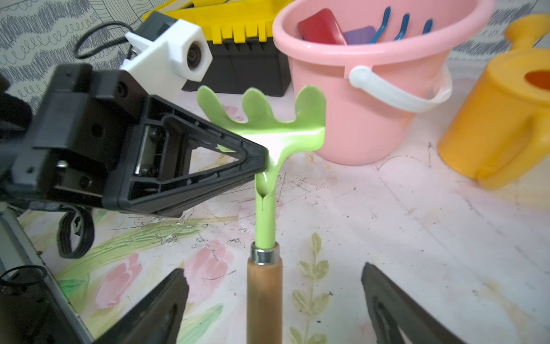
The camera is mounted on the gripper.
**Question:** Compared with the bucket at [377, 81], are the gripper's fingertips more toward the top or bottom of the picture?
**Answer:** The gripper's fingertips are closer to the bottom edge than the bucket at [377, 81].

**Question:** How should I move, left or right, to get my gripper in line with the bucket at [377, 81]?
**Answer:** Right, that's it.

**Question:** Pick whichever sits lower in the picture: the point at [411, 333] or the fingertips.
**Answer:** In the picture, the point at [411, 333] appears lower than the fingertips.

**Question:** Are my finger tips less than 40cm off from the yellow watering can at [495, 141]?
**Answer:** Yep.

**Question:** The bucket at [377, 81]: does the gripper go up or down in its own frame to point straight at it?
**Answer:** It's up in the gripper's frame.

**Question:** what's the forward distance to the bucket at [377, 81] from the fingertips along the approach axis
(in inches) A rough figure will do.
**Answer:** Approx. 4in.

